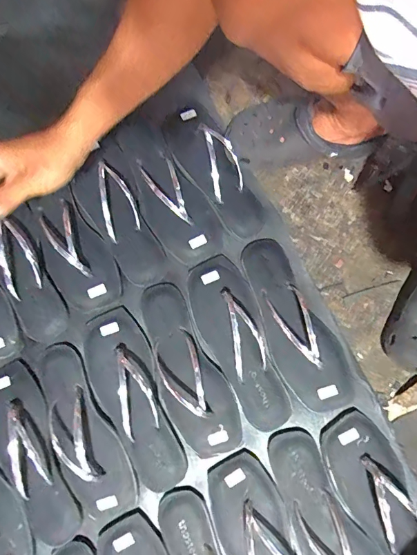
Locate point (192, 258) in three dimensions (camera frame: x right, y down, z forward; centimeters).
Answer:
(-2.4, -2.9, 59.6)

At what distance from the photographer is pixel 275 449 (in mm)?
528

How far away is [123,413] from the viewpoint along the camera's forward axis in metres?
0.53

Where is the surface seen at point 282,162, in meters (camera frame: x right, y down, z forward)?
(0.117, -0.182, 0.630)

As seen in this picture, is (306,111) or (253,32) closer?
(253,32)

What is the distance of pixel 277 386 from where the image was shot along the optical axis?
54.8cm

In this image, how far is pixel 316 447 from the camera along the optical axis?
1.729 feet

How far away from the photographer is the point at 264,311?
22.78 inches

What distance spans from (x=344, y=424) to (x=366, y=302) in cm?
17.9

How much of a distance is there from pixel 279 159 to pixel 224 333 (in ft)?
0.94

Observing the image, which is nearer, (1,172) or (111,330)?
(1,172)

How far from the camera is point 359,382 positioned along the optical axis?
0.55 meters

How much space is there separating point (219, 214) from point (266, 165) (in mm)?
110

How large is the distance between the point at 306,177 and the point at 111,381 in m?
0.43

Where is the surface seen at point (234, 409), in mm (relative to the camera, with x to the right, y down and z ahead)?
(35, 179, 542)

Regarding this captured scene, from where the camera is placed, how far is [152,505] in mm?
522

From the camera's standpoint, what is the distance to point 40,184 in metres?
0.44

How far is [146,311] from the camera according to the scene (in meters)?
0.58

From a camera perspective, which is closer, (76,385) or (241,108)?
(76,385)

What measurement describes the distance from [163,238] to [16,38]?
16.05 inches

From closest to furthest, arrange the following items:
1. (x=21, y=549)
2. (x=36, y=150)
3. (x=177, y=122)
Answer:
(x=36, y=150) → (x=21, y=549) → (x=177, y=122)

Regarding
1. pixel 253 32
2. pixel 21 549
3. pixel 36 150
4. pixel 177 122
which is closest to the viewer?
pixel 253 32
